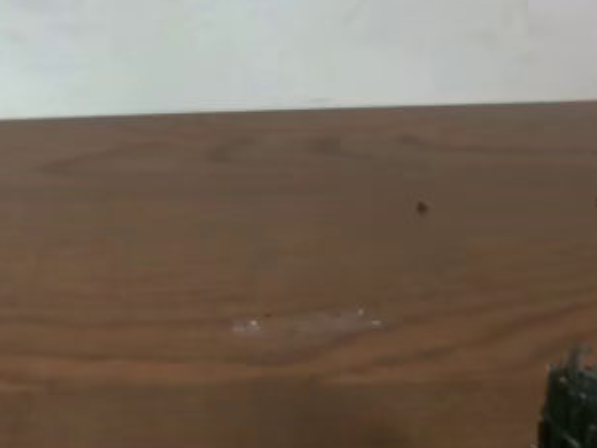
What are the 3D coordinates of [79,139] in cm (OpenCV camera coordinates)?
(-19.5, -7.5, 54.3)

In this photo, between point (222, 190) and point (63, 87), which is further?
point (63, 87)

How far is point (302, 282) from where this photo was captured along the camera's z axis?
0.386 meters

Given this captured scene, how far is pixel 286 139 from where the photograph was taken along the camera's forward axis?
0.551m

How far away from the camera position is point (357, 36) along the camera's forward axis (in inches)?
23.12

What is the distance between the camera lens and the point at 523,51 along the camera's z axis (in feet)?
2.034

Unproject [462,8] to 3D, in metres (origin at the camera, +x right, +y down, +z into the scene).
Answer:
(0.145, -0.193, 0.590)

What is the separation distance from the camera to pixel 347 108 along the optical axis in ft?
2.007

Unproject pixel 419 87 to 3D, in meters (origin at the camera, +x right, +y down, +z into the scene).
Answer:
(0.113, -0.130, 0.622)

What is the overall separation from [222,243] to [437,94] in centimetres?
30.9

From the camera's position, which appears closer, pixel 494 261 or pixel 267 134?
pixel 494 261

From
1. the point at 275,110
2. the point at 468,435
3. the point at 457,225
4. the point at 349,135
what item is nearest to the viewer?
the point at 468,435

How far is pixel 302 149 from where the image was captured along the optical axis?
0.537 meters

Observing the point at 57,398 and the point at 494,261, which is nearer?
the point at 57,398

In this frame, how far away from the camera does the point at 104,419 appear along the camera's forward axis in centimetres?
29.3

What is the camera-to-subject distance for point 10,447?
0.908ft

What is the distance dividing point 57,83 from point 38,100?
27 mm

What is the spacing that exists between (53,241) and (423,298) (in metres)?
0.240

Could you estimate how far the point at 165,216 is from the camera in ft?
1.460

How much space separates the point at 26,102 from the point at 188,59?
0.162 metres

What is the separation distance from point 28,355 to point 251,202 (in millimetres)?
197

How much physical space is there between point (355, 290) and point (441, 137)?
0.745 ft

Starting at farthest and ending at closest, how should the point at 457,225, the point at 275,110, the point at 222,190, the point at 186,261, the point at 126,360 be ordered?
the point at 275,110 → the point at 222,190 → the point at 457,225 → the point at 186,261 → the point at 126,360
